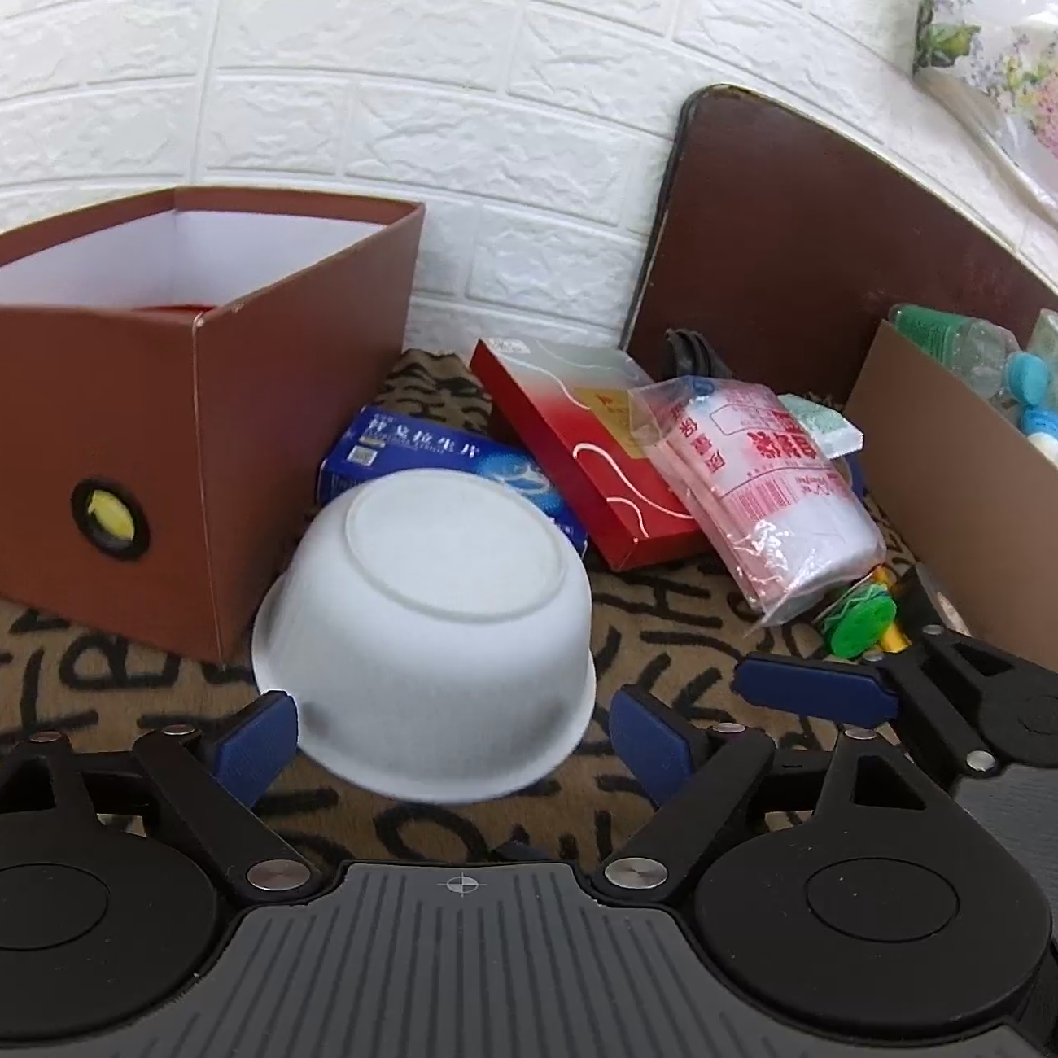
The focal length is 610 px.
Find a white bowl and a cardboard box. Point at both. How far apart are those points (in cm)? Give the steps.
White bowl: at (433, 618), depth: about 14.8 cm
Cardboard box: at (961, 487), depth: about 28.2 cm
Gap across the image: about 32.7 cm
Depth gap = 28.2 - 14.8 = 13.4 cm
Total distance = sqrt(gap across the image^2 + depth gap^2) = sqrt(32.7^2 + 13.4^2) = 35.3 cm
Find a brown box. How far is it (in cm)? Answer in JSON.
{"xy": [25, 406], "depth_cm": 12.0}
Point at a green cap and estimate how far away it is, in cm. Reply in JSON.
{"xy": [860, 622], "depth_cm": 22.3}
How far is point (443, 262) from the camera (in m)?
0.383
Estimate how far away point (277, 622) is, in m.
0.172
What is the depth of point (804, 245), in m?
0.345
